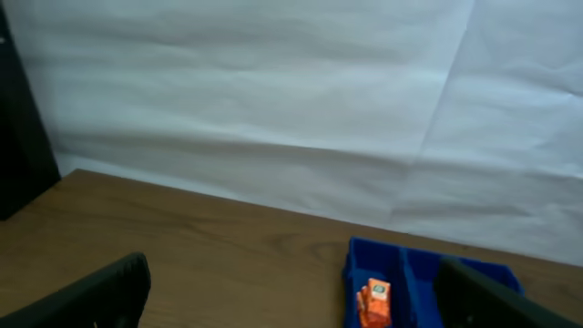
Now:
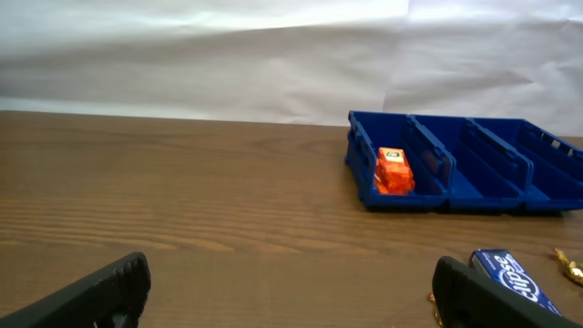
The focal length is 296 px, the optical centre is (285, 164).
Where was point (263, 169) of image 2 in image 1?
[273, 273]
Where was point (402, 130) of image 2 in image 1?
[394, 262]
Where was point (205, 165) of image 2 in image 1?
[228, 261]
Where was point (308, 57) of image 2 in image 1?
[327, 170]
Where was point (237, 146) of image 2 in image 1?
[256, 239]
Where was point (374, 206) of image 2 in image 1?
out of view
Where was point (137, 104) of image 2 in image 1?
[180, 180]
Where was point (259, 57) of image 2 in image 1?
[285, 164]
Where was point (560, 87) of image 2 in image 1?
[561, 224]
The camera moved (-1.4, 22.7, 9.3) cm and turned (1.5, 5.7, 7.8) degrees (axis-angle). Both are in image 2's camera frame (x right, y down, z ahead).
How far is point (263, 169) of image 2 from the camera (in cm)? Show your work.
In image 1: (273, 273)
Lens distortion: small
Corrected for the turn = (273, 273) rotated by (-1.5, -5.7, -7.8) degrees = (259, 285)
Parallax in y = 285 - 169 = 116 px
Pixels from centre = 285 - 164 = 121 px
Depth = (focal length * move down - pixels from centre * move ahead) / parallax = (296 * 22.7 - 121 * 9.3) / 116 = (6719.2 - 1125.3) / 116 = 5593.9 / 116 = 48.2 cm
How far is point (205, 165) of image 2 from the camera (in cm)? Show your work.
In image 1: (228, 261)
Lens distortion: small
Corrected for the turn = (228, 261) rotated by (-1.5, -5.7, -7.8) degrees = (211, 281)
Parallax in y = 281 - 165 = 116 px
Pixels from centre = 281 - 164 = 117 px
Depth = (focal length * move down - pixels from centre * move ahead) / parallax = (296 * 22.7 - 117 * 9.3) / 116 = (6719.2 - 1088.1) / 116 = 5631.1 / 116 = 48.5 cm
